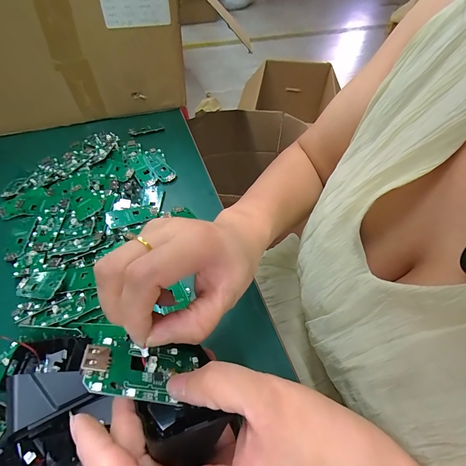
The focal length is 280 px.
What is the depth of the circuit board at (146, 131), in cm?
50.5
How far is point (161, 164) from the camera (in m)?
0.447
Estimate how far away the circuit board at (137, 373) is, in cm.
14.7
